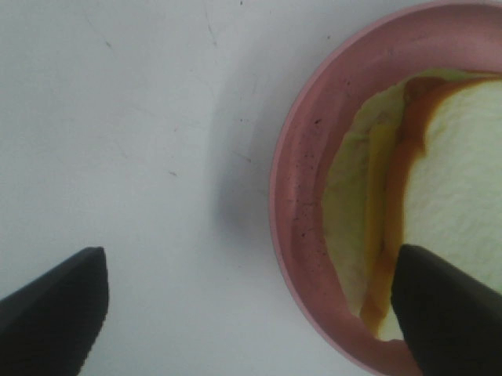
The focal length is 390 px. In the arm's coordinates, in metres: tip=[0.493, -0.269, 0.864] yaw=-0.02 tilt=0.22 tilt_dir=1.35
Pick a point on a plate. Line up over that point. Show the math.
Plate: pixel (292, 204)
Where the gripper would land: (238, 196)
Error right in the image ≈ 0.031 m
Error up in the image ≈ -0.002 m
Image right, in the arm's axes = (cos(yaw), sin(yaw)) = (cos(-0.02), sin(-0.02)) = (1.000, -0.020)
Image up, in the arm's axes = (-sin(yaw), cos(yaw)) = (0.020, 1.000)
Move = error right × image right + error up × image up = 0.031 × (1.000, -0.020) + (-0.002) × (0.020, 1.000) = (0.031, -0.003) m
Target = tip + move = (0.493, -0.269) + (0.031, -0.003) = (0.524, -0.272) m
Length of the move = √(0.031² + (-0.003)²) = 0.031 m
Already lined up (within 0.02 m)? 0.031 ≥ 0.02, so no
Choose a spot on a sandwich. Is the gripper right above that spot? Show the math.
Sandwich: pixel (463, 171)
Where the gripper would land: (238, 196)
Error right in the image ≈ 0.104 m
Error up in the image ≈ 0.022 m
Image right, in the arm's axes = (cos(yaw), sin(yaw)) = (cos(-0.02), sin(-0.02)) = (1.000, -0.020)
Image up, in the arm's axes = (-sin(yaw), cos(yaw)) = (0.020, 1.000)
Move = error right × image right + error up × image up = 0.104 × (1.000, -0.020) + 0.022 × (0.020, 1.000) = (0.104, 0.020) m
Target = tip + move = (0.493, -0.269) + (0.104, 0.020) = (0.597, -0.249) m
Length of the move = √(0.104² + 0.020²) = 0.106 m
Lined up (within 0.02 m)? 0.106 ≥ 0.02, so no
